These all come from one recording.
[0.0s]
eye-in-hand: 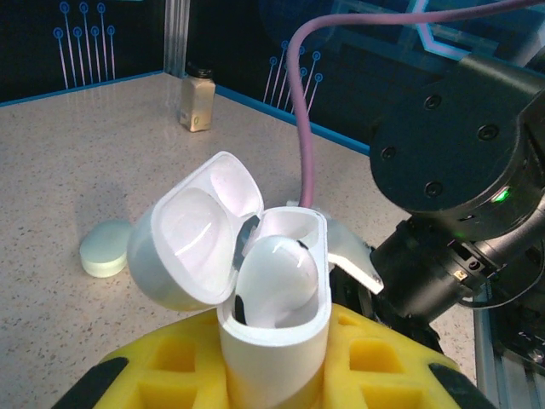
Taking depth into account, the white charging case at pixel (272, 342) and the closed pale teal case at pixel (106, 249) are twenty-nine centimetres apart.
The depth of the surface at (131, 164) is forty-five centimetres.
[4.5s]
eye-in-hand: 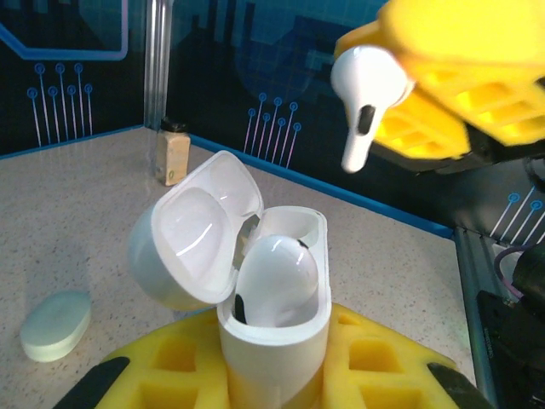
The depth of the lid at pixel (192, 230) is six centimetres.
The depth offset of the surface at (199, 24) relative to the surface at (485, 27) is sixty-four centimetres.
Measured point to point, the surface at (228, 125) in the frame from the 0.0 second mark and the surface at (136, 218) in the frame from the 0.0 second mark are thirty-one centimetres apart.
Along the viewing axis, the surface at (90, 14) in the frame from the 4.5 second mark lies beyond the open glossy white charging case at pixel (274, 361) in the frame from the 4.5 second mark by fifty-five centimetres.
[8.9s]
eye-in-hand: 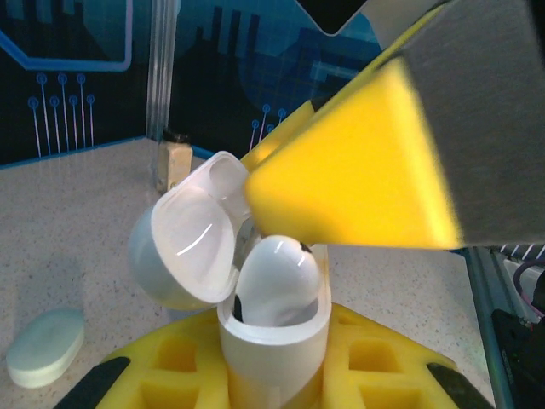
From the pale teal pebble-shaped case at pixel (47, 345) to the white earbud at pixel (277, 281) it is twenty-seven centimetres.
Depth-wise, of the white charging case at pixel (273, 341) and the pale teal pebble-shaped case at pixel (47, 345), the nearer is the white charging case.
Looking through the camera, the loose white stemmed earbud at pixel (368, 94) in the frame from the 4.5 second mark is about seven centimetres away.
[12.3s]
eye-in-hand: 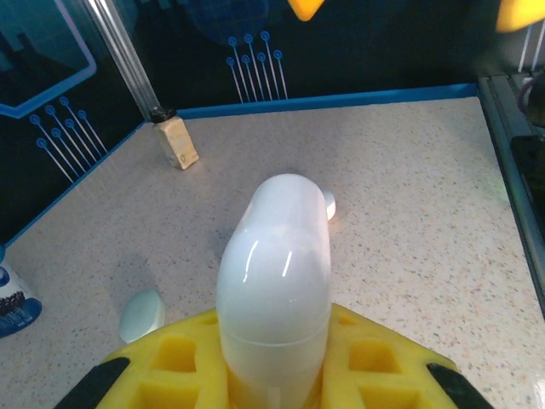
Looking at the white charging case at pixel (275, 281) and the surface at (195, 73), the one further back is the surface at (195, 73).
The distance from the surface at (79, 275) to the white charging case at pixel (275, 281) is forty-seven centimetres.
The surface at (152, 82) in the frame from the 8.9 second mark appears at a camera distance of seventy-six centimetres.
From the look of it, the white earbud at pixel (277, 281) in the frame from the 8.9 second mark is six centimetres from the camera.
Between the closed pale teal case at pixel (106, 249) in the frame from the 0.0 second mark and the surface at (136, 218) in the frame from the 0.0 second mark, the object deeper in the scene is the surface at (136, 218) in the frame from the 0.0 second mark.
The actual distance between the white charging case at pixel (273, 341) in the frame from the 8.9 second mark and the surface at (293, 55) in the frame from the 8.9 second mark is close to sixty-seven centimetres.
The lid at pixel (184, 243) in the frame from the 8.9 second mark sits six centimetres from the camera.
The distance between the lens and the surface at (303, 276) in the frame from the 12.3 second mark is six centimetres.
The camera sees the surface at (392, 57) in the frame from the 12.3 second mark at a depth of sixty-one centimetres.
